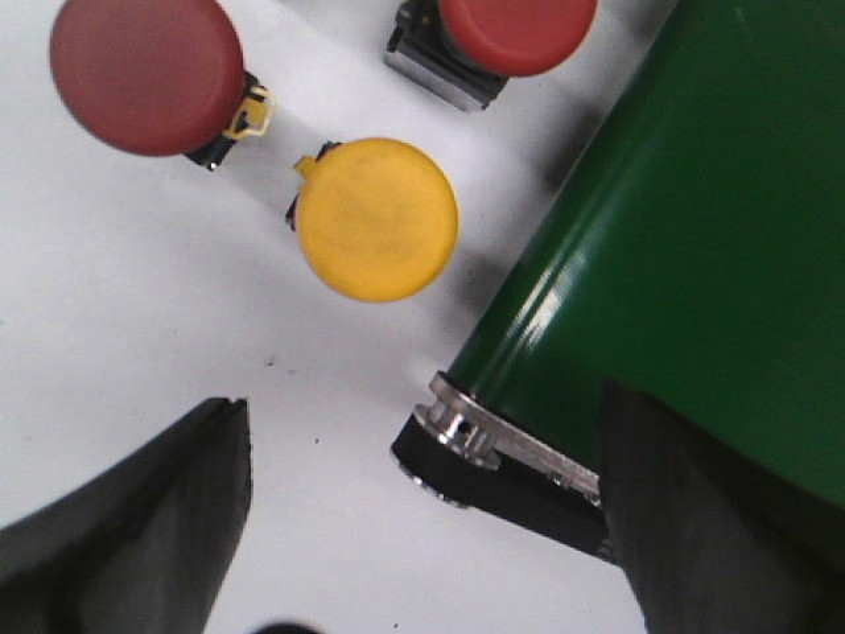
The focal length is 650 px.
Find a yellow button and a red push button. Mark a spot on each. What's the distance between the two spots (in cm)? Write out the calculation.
Yellow button: at (376, 208), depth ≈ 14.9 cm
Red push button: at (515, 38), depth ≈ 15.0 cm
Difference across the image ≈ 5.0 cm
Depth difference = 15.0 − 14.9 = 0.1 cm
Distance = √(difference across the image² + depth difference²) = √(5.0² + 0.1²) = 5.0 cm
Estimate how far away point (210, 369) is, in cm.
22.2
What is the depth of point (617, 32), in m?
0.230
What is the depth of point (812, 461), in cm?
19.2
